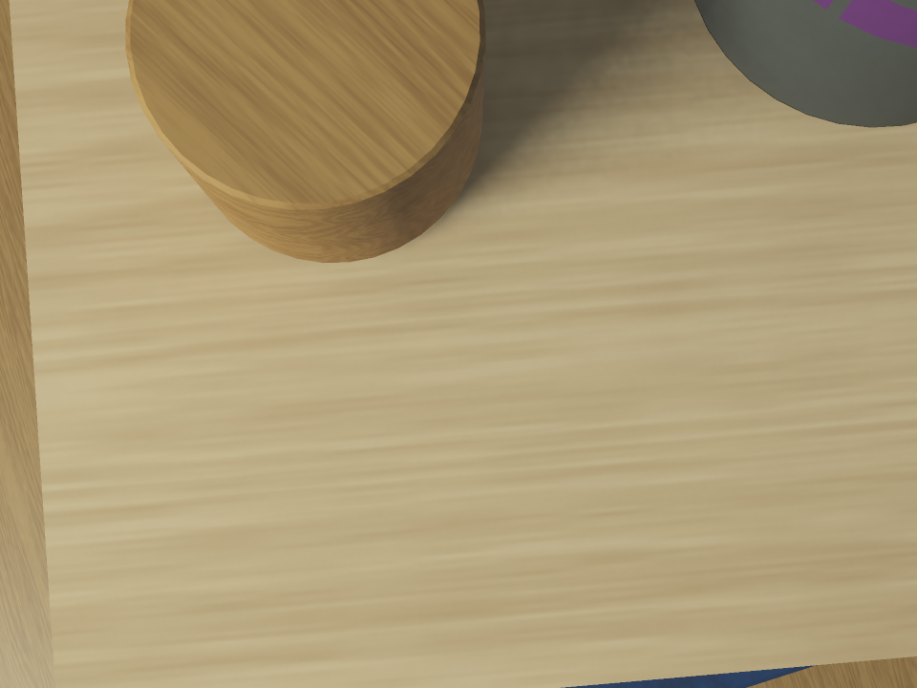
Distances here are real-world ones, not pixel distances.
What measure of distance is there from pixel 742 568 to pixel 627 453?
0.091 ft

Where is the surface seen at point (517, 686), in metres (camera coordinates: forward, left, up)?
(0.315, -0.010, -0.058)

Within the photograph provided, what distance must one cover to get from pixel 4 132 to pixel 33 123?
1273 millimetres

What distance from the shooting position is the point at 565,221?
322mm

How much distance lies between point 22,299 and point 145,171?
1.255 meters

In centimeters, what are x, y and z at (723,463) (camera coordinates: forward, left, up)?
(31.8, -4.6, -2.1)

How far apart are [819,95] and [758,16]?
0.022 meters

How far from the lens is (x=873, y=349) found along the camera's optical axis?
32.0cm

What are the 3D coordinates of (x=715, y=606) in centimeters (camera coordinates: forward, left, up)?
(31.6, -4.4, -4.5)

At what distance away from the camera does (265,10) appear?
26.5 cm

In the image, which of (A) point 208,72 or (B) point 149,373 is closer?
(A) point 208,72

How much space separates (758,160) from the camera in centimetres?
32.3

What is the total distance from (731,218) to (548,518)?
61 millimetres

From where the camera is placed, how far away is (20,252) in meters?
1.543

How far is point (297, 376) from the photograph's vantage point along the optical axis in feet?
1.049

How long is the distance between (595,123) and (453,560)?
0.263ft

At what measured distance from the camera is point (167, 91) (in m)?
0.264

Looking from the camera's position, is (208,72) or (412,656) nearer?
(208,72)

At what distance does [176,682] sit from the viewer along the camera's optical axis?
0.315m

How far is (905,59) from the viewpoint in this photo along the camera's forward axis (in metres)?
0.273

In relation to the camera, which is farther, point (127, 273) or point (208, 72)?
point (127, 273)
